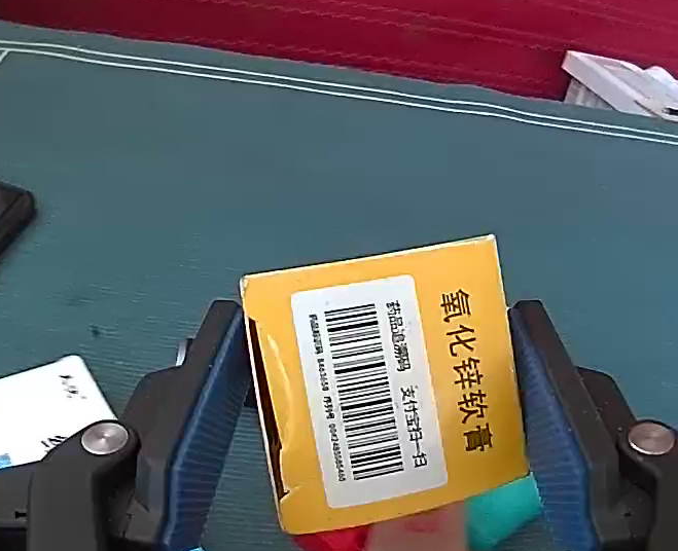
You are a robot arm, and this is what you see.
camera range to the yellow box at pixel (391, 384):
4 inches
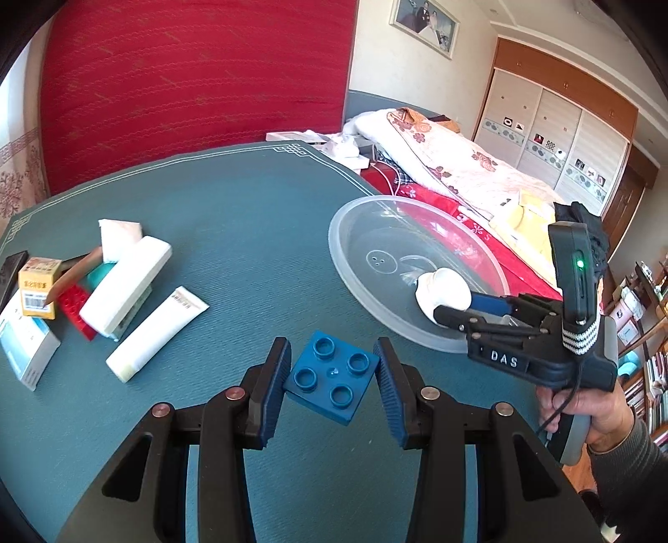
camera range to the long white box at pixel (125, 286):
7 inches
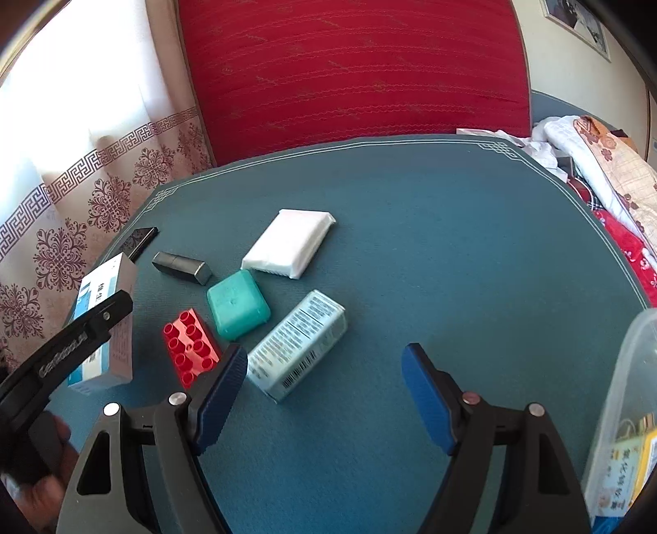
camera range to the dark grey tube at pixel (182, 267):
8 inches
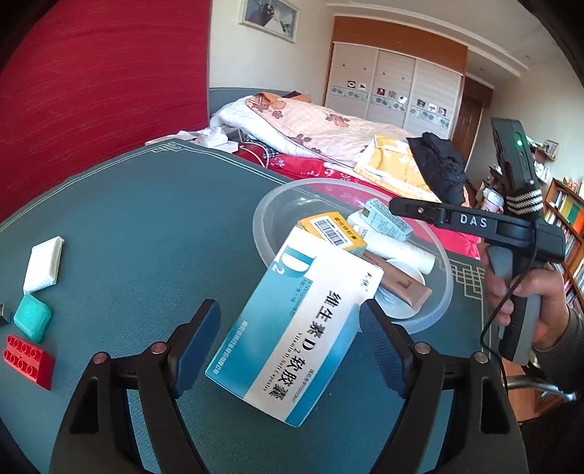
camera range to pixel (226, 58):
57 inches
